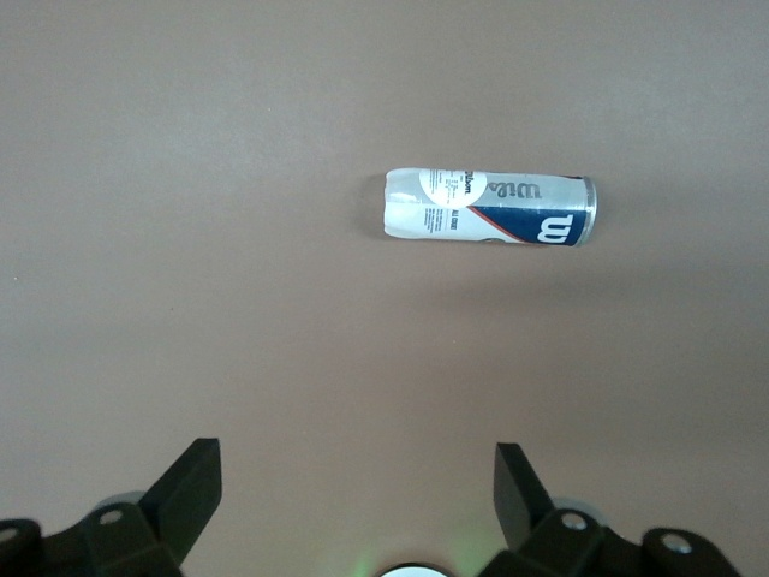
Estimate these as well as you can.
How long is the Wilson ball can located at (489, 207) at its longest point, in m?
0.217 m

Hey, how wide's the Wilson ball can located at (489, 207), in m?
0.071 m

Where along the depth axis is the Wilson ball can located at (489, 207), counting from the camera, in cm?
47.1 cm

